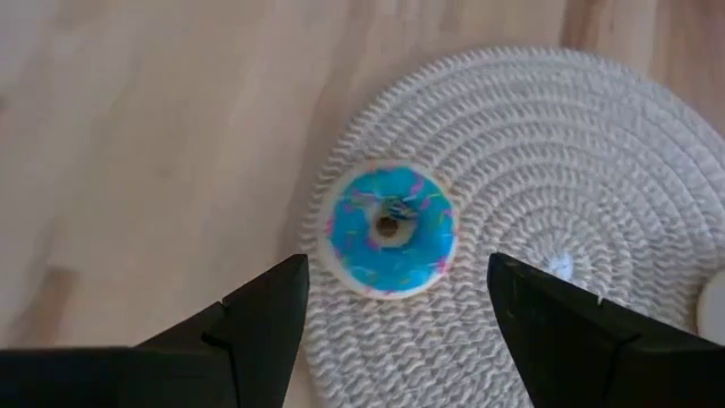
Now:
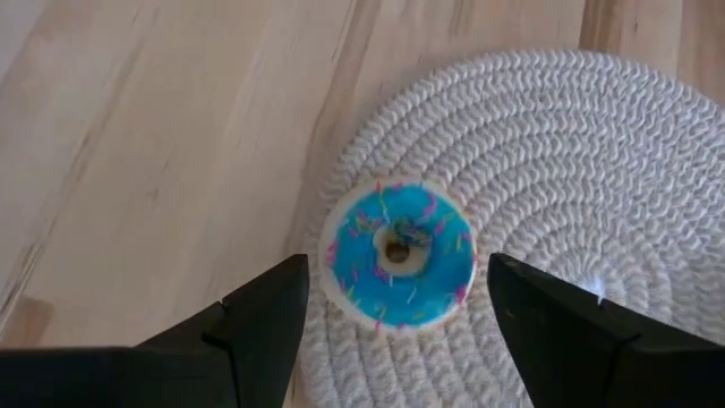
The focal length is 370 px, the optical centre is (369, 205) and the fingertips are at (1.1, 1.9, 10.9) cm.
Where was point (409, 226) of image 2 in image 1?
[398, 203]
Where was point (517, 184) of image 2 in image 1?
[497, 169]
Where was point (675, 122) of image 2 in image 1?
[643, 116]
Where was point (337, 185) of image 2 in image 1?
[333, 167]
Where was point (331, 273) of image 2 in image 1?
[328, 244]
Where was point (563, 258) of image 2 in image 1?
[537, 237]
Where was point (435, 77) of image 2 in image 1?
[425, 70]
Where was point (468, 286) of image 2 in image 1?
[449, 258]
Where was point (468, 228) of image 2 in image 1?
[451, 207]
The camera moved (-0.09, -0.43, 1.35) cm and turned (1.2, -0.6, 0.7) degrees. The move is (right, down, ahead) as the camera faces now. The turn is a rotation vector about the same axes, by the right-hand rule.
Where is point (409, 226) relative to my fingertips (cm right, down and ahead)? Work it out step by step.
Match in image 1: (398, 203)
Lens distortion: small
Corrected for the turn = (398, 203) rotated by (-1.2, 0.6, -0.7) degrees = (402, 210)
Parallax in y = 210 - 226 = -16 px
Pixels from centre = 210 - 205 = 5 px
Depth = (focal length * move down - pixels from centre * move ahead) / parallax = (370 * (-0.43) - 5 * 1.35) / (-16) = (-159.1 - 6.75) / (-16) = -165.85 / (-16) = 10.4 cm
Right of the camera = (x - centre x) * depth / focal length = (409 - 369) * 10.4 / 370 = 1.1 cm
Down from the camera = (y - centre y) * depth / focal length = (226 - 205) * 10.4 / 370 = 0.6 cm
From the fingertips = (right, down, depth) - fingertips = (1.1, 0.6, 10.4) - (1.1, 1.9, 10.9) = (0.0, -1.3, -0.5) cm
Between the fingers? maybe
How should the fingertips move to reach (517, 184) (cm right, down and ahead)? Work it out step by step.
Match in image 1: (497, 169)
Lens distortion: small
Corrected for the turn = (497, 169) rotated by (-1.2, 0.6, -0.7) degrees = (501, 175)
Parallax in x = 501 - 517 = -16 px
Pixels from centre = 501 - 369 = 132 px
Depth = (focal length * move right - pixels from centre * move ahead) / parallax = (370 * (-0.09) - 132 * 1.35) / (-16) = (-33.3 - 178.2) / (-16) = -211.5 / (-16) = 13.2 cm
Right of the camera = (x - centre x) * depth / focal length = (517 - 369) * 13.2 / 370 = 5.3 cm
Down from the camera = (y - centre y) * depth / focal length = (184 - 205) * 13.2 / 370 = -0.7 cm
From the fingertips = (right, down, depth) - fingertips = (5.3, -0.7, 13.2) - (1.1, 1.9, 10.9) = (4.2, -2.6, 2.3) cm
Between the fingers? no
